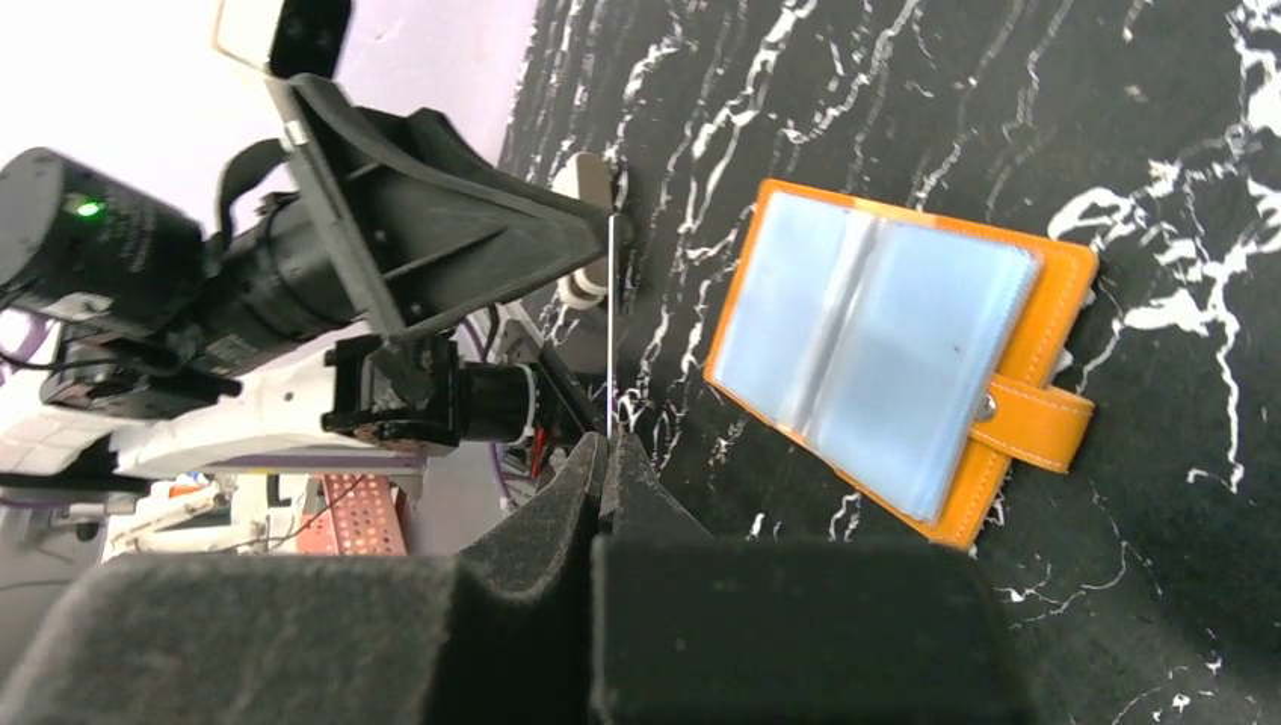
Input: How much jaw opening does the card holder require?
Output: 101 millimetres
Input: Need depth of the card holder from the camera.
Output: 241 millimetres
